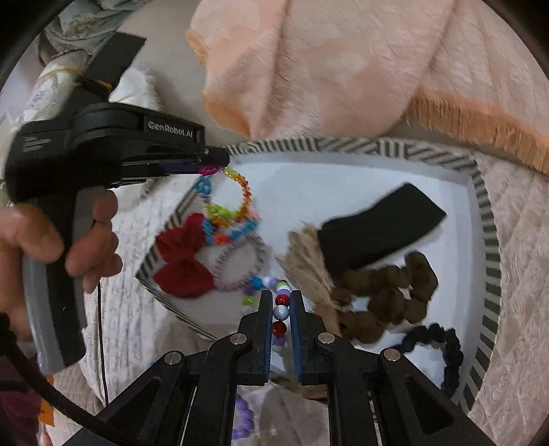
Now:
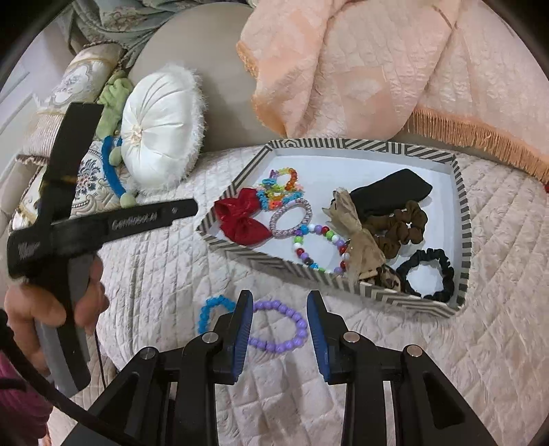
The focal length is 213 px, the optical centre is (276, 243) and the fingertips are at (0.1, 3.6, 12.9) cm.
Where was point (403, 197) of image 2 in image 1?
[402, 235]
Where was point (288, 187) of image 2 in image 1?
[240, 213]
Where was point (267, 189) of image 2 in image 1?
[215, 216]
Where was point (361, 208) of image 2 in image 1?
[337, 257]
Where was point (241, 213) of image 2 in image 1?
[183, 251]
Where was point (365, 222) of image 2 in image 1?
[341, 281]
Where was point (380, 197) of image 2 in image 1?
[366, 240]
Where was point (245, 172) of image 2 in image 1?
[193, 191]
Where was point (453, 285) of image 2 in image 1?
[456, 378]
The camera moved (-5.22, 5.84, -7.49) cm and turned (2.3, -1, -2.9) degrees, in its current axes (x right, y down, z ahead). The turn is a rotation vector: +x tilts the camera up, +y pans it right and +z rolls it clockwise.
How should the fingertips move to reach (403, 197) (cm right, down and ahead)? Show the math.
Match in image 1: (402, 235)
Lens distortion: too large to triangulate
Depth by eye ~ 21.1 cm
Right of the camera ~ 14.8 cm
Down from the camera ~ -5.4 cm
Offset = (right, down, depth) - fingertips = (14.8, -5.4, 21.1) - (0.1, 3.6, 12.9) = (14.7, -9.0, 8.2) cm
Between the fingers? no
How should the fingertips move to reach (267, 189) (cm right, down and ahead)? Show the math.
Match in image 1: (215, 216)
Lens distortion: small
With the camera's turn undone = (215, 216) rotated by (-2.3, 1, 2.9) degrees = (220, 222)
Parallax in x = 220 - 267 = -47 px
Pixels from centre = 220 - 276 = -56 px
Depth = (focal length * move right - pixels from centre * move ahead) / parallax = (213 * (-5.22) - (-56) * (-7.49)) / (-47) = (-1111.86 - 419.44) / (-47) = -1531.3 / (-47) = 32.6 cm
Right of the camera ~ -1.4 cm
Down from the camera ~ -8.5 cm
Offset = (right, down, depth) - fingertips = (-1.4, -8.5, 32.6) - (0.1, 3.6, 12.9) = (-1.5, -12.1, 19.7) cm
Between the fingers? no
